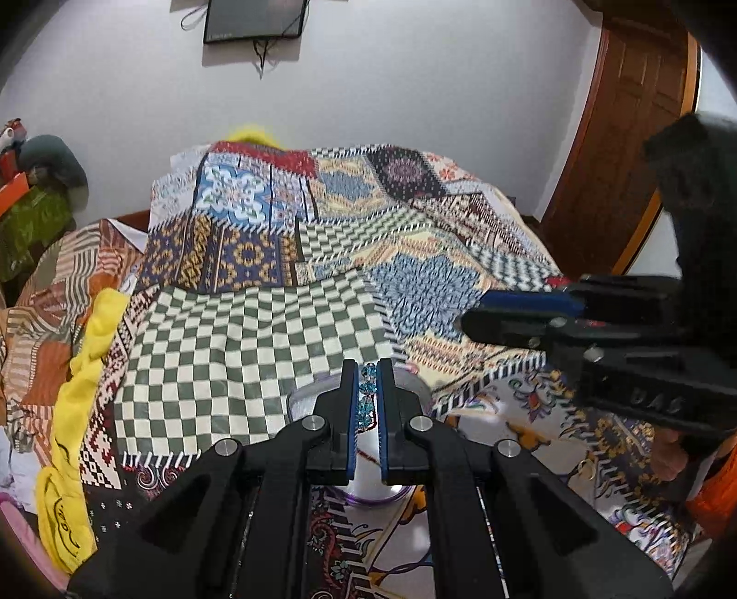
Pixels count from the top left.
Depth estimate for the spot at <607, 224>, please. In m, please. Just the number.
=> 1.287
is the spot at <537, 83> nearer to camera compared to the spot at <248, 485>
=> Nope
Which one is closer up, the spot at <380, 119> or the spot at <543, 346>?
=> spot at <543, 346>
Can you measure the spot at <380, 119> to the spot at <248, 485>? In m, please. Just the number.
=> 1.429
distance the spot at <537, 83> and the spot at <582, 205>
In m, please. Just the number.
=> 0.883
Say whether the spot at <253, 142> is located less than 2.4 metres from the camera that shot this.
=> Yep
